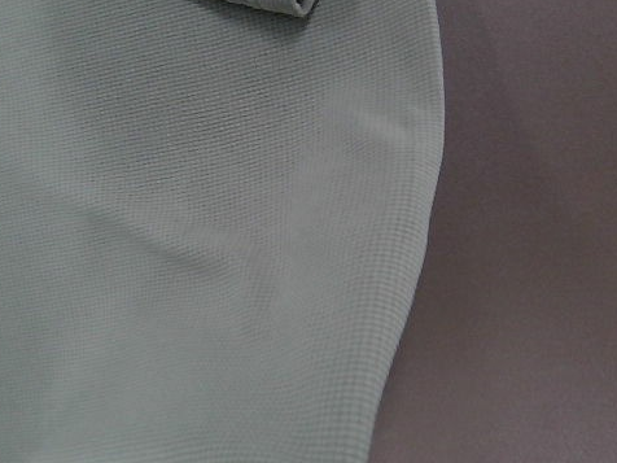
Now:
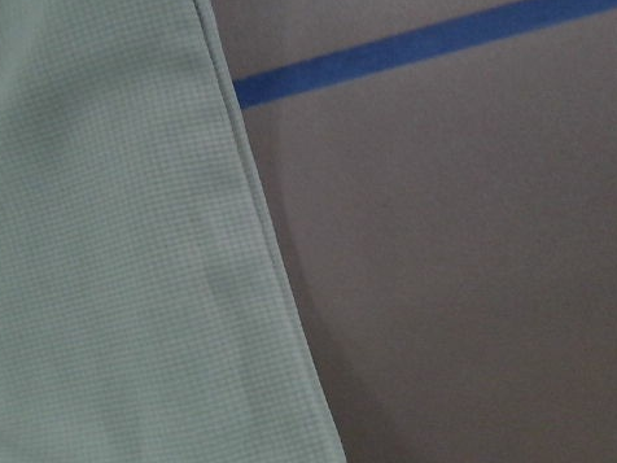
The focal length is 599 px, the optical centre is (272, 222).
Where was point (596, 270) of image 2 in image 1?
out of view
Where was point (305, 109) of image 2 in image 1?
out of view
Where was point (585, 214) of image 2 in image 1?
out of view
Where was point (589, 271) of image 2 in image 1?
out of view
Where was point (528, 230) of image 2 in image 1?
out of view
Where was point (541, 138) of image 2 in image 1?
out of view
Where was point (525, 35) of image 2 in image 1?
out of view
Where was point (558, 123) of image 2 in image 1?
out of view
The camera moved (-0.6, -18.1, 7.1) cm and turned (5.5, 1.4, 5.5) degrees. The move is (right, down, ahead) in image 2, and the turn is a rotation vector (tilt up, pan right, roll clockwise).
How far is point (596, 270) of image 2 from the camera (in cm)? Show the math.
In image 1: out of view, so can't triangulate
Depth by eye: about 17.4 cm
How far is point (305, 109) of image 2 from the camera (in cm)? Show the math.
In image 1: out of view, so can't triangulate
Depth by eye: about 18.9 cm
